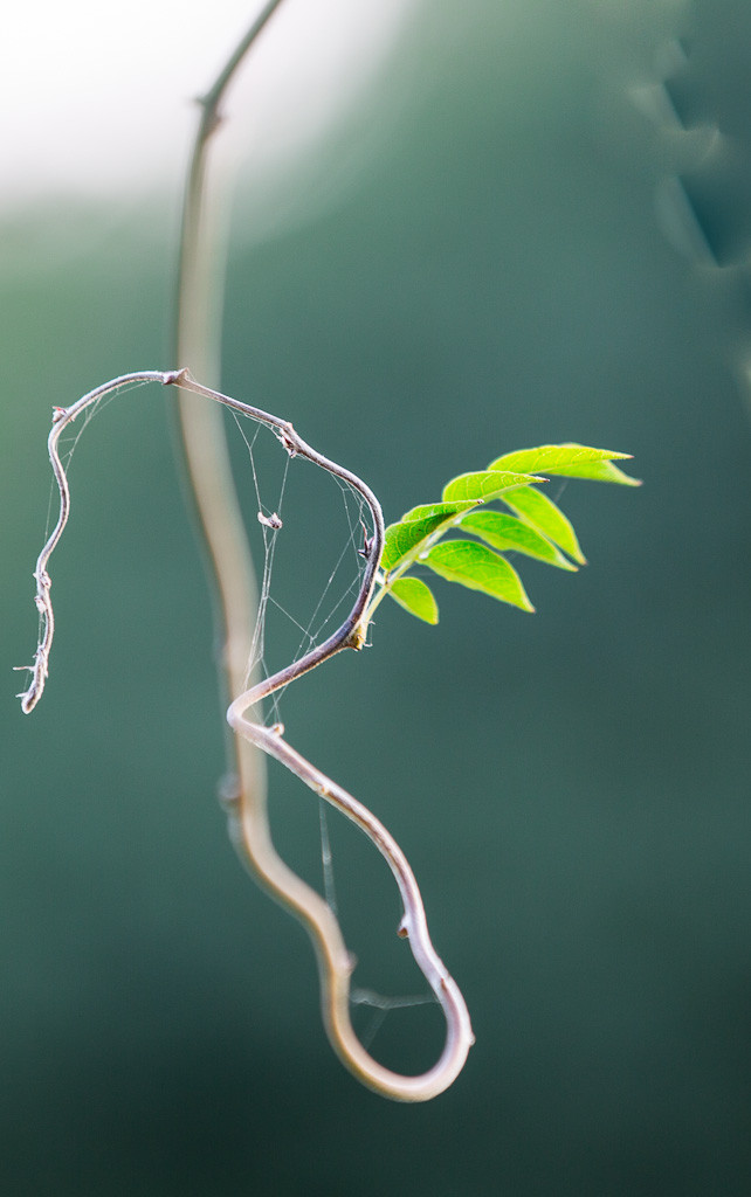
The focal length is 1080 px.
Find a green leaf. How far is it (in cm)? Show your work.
Location: (566, 462)
Endpoints: (491, 461), (635, 481)
Size in pixels = sqrt((635 - 491)**2 + (481 - 461)**2) = 145 px
True size ~ 2.3 cm
Distance from the camera = focal length * true size / size in pixels = 1080 * 2.3 / 145 = 17.1 cm
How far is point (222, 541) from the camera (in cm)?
18.2
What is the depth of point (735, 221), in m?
0.17
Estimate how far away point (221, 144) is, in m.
0.17
